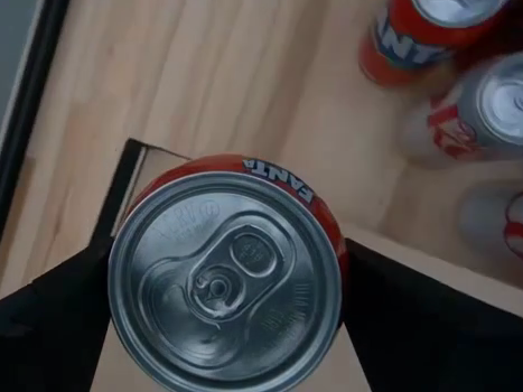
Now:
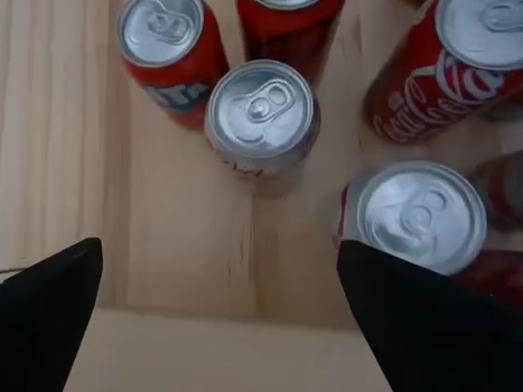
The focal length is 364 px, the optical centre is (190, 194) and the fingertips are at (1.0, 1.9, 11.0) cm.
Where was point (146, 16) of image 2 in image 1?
out of view
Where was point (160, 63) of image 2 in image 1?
[439, 22]
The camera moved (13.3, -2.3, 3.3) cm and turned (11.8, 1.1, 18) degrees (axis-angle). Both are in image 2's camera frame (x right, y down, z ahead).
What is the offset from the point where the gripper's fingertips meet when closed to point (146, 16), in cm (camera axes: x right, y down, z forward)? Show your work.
In image 1: out of view, so can't triangulate
Estimated depth ~ 21.5 cm
Right of the camera = (x - centre x) * depth / focal length = (146 - 190) * 21.5 / 364 = -2.6 cm
Down from the camera = (y - centre y) * depth / focal length = (16 - 194) * 21.5 / 364 = -10.5 cm
Offset = (right, down, depth) - fingertips = (-2.6, -10.5, 21.5) - (1.0, 1.9, 11.0) = (-3.6, -12.4, 10.5) cm
Is that point where the fingertips would close? no
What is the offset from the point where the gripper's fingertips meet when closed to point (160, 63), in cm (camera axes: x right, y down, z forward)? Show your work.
In image 1: (439, 22)
Lens distortion: small
With the camera's turn undone = (439, 22) rotated by (-11.8, -1.1, -18) degrees = (360, 48)
Shift in x = 360 - 160 = 200 px
Pixels from centre = 360 - 190 = 170 px
Depth = (focal length * move right - pixels from centre * move ahead) / shift = (364 * 13.3 - 170 * 3.3) / 200 = (4841.2 - 561) / 200 = 4280.2 / 200 = 21.4 cm
Right of the camera = (x - centre x) * depth / focal length = (160 - 190) * 21.4 / 364 = -1.8 cm
Down from the camera = (y - centre y) * depth / focal length = (63 - 194) * 21.4 / 364 = -7.7 cm
Offset = (right, down, depth) - fingertips = (-1.8, -7.7, 21.4) - (1.0, 1.9, 11.0) = (-2.8, -9.6, 10.4) cm
Is that point where the fingertips would close? no
